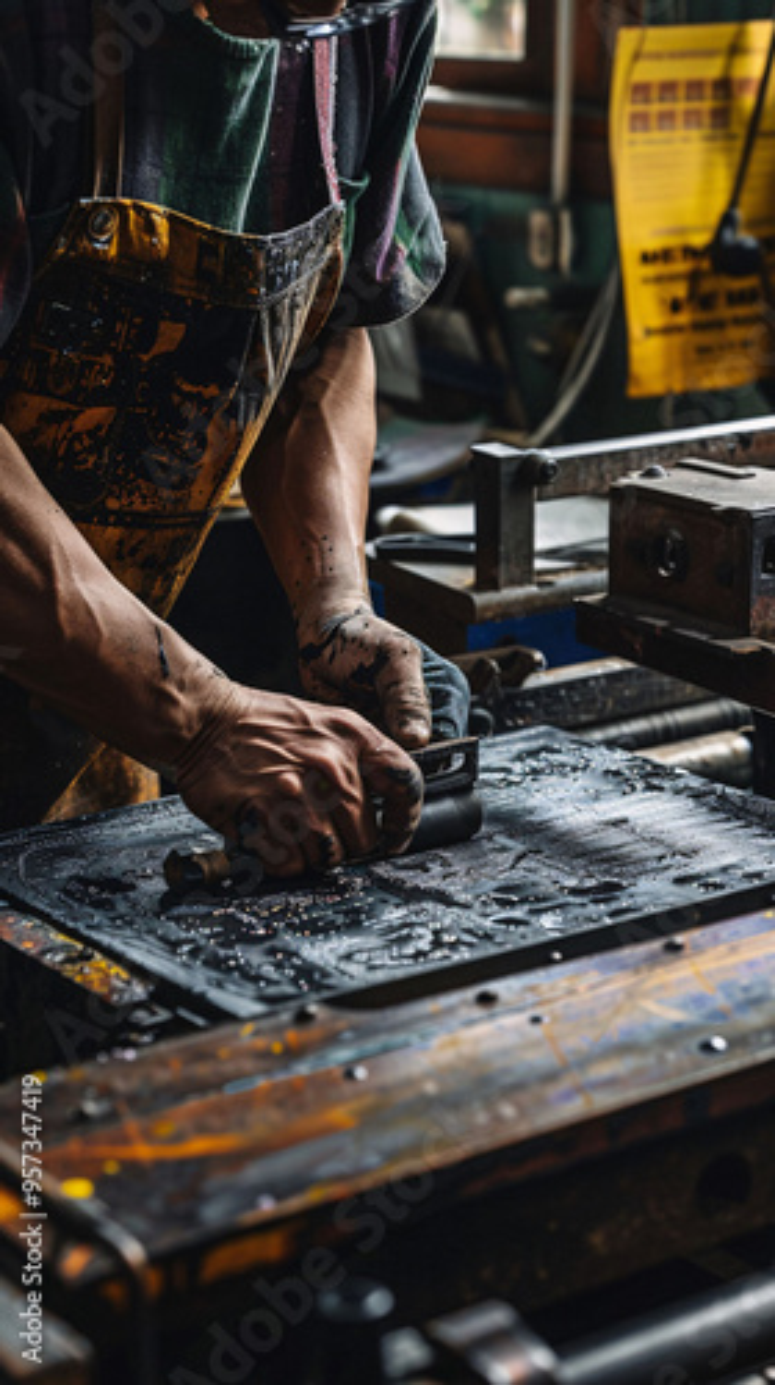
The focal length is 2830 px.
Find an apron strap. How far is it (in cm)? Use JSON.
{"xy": [327, 106], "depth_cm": 228.3}
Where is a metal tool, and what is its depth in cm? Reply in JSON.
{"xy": [430, 835], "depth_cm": 211.4}
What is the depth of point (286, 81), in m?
2.239
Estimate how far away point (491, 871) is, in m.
2.071
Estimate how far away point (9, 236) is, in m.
2.026
